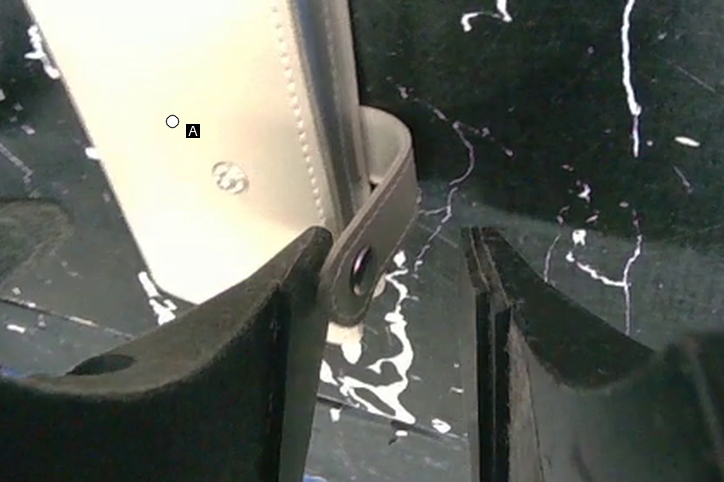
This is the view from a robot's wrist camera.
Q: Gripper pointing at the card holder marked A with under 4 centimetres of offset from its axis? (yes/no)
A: no
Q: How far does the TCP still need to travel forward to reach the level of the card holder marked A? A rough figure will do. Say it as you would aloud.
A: two centimetres
